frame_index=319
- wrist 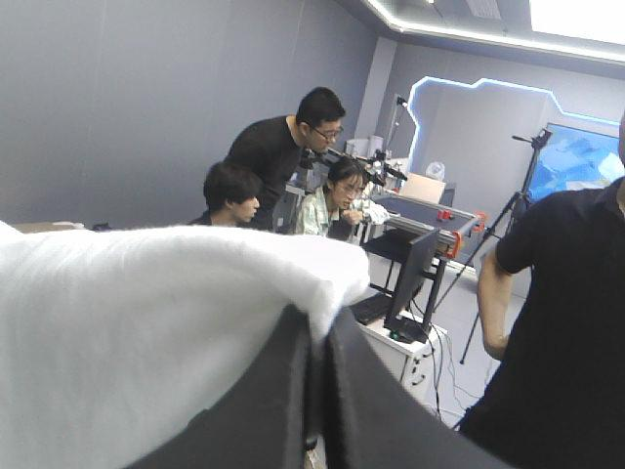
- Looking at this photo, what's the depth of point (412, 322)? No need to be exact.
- around 2.5 m
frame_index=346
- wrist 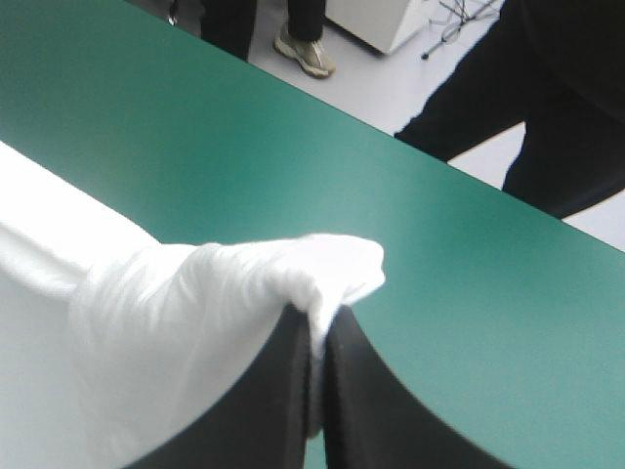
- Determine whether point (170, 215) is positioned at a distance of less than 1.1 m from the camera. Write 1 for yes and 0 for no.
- 1
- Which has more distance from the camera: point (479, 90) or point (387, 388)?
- point (479, 90)
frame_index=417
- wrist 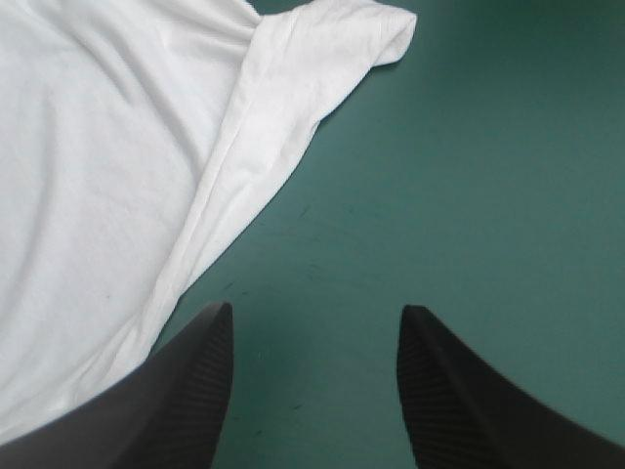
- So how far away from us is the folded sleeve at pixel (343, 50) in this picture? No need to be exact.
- around 0.4 m
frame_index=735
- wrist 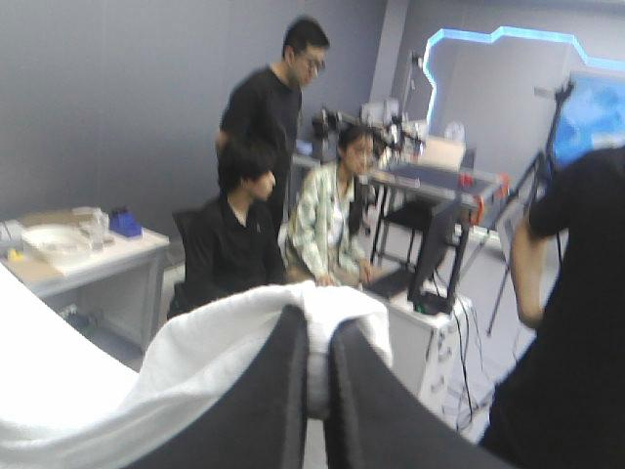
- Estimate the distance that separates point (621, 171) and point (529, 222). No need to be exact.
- around 0.3 m
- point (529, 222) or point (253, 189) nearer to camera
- point (529, 222)
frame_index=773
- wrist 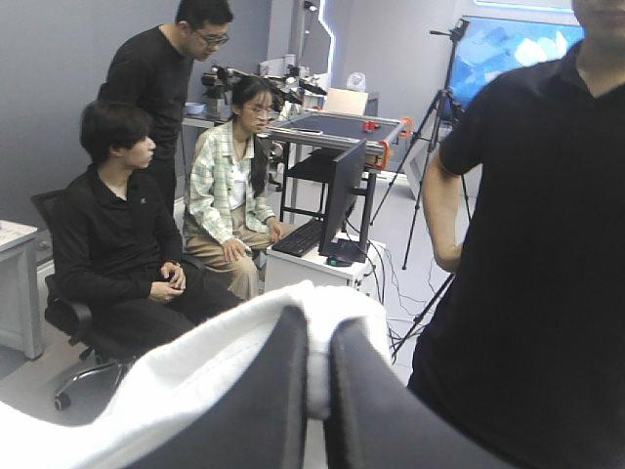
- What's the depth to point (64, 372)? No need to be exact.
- around 2.1 m
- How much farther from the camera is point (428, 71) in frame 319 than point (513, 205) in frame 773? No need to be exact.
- 4.4 m
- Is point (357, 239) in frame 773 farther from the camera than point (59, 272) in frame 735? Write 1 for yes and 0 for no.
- 1
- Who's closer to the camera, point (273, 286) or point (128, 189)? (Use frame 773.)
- point (128, 189)
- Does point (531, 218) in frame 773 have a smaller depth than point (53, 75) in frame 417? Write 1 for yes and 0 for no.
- 0
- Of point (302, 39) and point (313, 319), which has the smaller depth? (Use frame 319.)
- point (313, 319)
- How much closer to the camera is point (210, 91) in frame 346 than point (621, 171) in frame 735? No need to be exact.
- 0.2 m
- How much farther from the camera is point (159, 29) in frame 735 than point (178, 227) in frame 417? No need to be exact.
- 2.3 m
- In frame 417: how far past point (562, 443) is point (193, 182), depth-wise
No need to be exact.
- around 0.3 m
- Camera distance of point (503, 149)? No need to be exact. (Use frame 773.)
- around 0.8 m
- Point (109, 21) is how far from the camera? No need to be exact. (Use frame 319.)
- around 2.5 m
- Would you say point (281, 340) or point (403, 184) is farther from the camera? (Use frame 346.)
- point (403, 184)
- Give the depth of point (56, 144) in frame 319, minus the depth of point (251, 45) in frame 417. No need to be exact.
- 2.0 m
